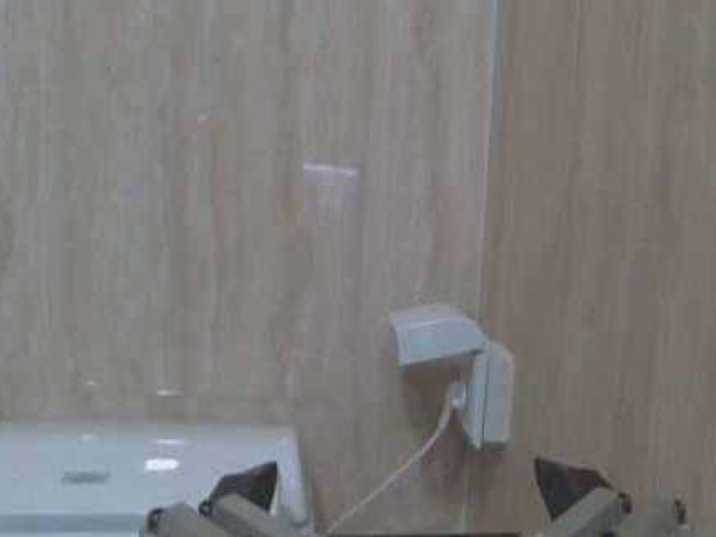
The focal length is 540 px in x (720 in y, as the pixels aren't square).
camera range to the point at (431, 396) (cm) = 79.0
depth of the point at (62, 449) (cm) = 56.8
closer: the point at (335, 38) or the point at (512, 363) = point at (512, 363)
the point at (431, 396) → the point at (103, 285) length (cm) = 47.3
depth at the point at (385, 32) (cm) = 76.8
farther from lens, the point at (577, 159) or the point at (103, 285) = point at (103, 285)
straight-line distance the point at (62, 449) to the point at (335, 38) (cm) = 50.8
